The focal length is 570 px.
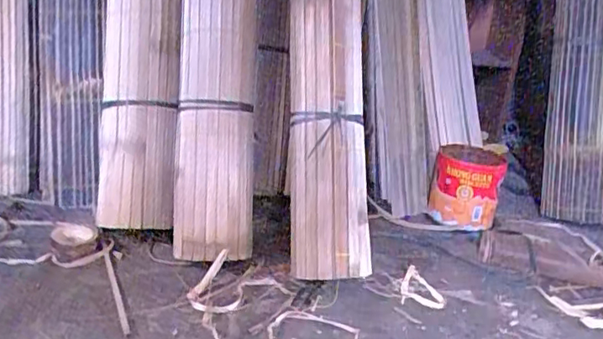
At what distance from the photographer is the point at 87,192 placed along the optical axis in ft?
3.70

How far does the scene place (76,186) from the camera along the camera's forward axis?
1.15 metres

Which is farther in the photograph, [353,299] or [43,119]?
[43,119]

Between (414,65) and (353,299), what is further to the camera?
(414,65)

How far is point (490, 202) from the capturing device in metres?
1.26

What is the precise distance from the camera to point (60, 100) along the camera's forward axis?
1.18 m

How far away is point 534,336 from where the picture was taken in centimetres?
91.9

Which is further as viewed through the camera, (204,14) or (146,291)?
(204,14)

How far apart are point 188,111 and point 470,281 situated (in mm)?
597

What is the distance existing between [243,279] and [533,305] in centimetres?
50.6

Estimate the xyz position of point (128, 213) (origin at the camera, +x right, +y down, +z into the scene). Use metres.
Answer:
(-0.333, 0.085, 1.091)

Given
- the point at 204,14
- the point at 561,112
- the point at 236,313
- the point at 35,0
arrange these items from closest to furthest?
1. the point at 236,313
2. the point at 204,14
3. the point at 35,0
4. the point at 561,112

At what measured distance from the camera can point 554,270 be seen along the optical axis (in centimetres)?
109.7

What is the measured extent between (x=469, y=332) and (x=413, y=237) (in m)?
0.35

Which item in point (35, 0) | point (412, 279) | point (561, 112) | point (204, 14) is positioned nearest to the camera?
point (412, 279)

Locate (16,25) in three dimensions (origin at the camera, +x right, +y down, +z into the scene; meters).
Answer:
(-0.601, -0.304, 1.198)

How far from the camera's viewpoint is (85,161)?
1133mm

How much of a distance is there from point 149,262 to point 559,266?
78.6 cm

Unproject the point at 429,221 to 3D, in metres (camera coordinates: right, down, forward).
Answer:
(0.285, 0.115, 1.264)

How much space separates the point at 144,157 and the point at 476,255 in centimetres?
67.4

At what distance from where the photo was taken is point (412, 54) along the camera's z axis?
113.7 centimetres

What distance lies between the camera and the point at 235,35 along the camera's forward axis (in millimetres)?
1031

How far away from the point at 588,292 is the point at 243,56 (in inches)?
30.19
